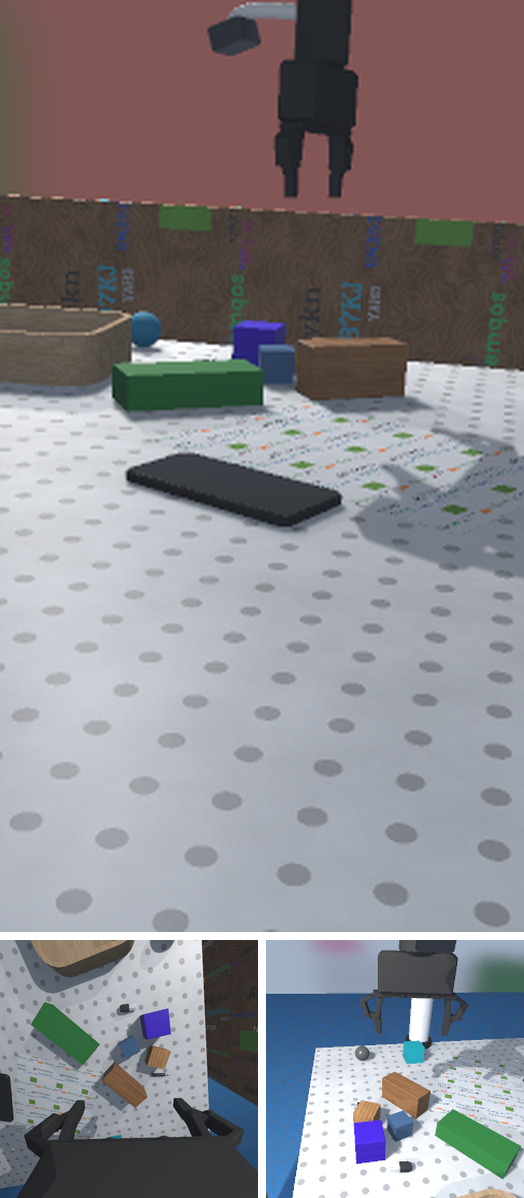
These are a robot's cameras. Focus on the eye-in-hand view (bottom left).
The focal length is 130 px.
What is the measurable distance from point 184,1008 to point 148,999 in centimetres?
8.2

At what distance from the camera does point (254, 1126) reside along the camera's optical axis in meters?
1.551

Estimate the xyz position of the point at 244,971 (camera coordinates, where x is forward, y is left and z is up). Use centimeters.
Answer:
(53.2, -42.1, 35.9)

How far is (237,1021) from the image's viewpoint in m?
0.610

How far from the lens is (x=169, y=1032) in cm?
27.4

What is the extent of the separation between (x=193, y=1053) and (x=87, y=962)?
296 mm

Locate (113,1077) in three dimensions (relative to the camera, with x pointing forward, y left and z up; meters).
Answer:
(0.290, 0.036, -0.020)

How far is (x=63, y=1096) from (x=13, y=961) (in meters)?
0.313

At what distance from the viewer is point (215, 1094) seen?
4.590 ft

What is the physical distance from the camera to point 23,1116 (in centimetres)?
36.6

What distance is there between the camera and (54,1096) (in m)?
0.353

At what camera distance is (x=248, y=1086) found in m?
0.635

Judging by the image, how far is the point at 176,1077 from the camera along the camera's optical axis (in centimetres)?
35.9

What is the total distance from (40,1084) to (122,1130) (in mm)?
264

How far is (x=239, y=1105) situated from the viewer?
1455 millimetres

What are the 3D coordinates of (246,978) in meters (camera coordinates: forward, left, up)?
(0.533, -0.427, 0.332)

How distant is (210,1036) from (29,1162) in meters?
1.014
